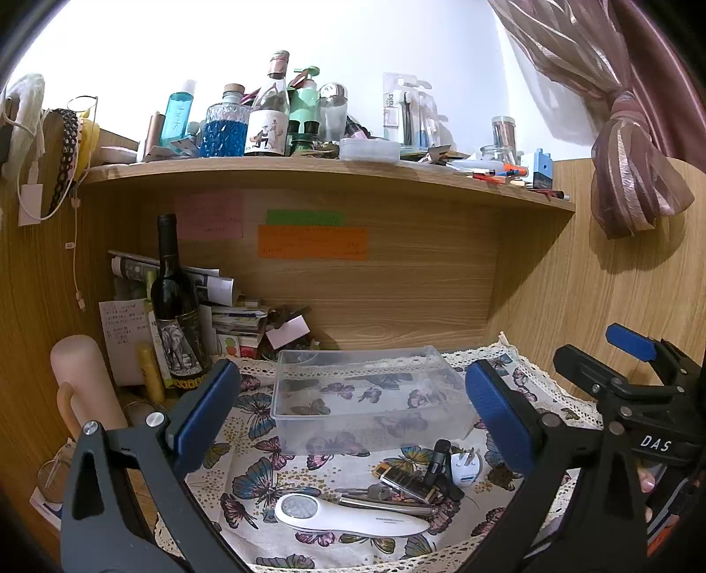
What's the depth of pixel (245, 128) in this frame, in m? Tell me briefly. Answer: Pixel (245, 128) appears at a camera distance of 0.277 meters.
Say how far pixel (426, 463) is from pixel (379, 358). In m, please. Use a full sentence. Answer: Pixel (379, 358) lies at a distance from pixel (426, 463) of about 0.203 meters.
Kindly provide the distance between the butterfly-print cloth seen at (247, 440) and pixel (550, 277). In m, please. Use a full sentence. Answer: In the real scene, the butterfly-print cloth seen at (247, 440) and pixel (550, 277) are separated by 0.570 meters, point to point.
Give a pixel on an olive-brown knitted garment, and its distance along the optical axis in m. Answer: This image doesn't seem to have an olive-brown knitted garment in it.
